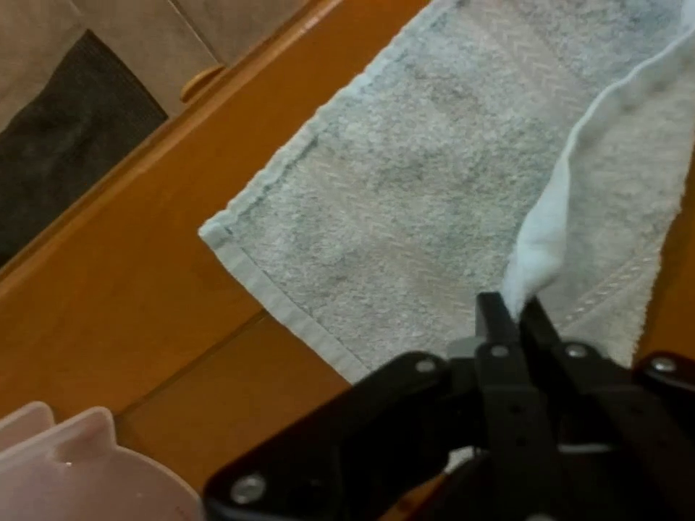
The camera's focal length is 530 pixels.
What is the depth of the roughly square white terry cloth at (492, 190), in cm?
21.8
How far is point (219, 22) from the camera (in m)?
1.041
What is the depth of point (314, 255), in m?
0.237
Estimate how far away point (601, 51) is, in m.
0.206
